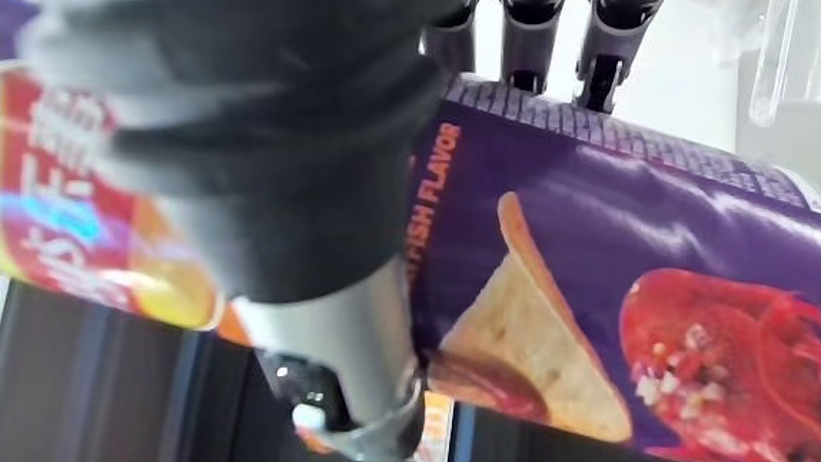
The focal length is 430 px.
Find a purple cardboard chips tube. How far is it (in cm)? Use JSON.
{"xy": [672, 298], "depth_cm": 9.0}
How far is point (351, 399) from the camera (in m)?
0.074
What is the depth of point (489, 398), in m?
0.092
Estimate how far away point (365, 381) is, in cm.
7.2
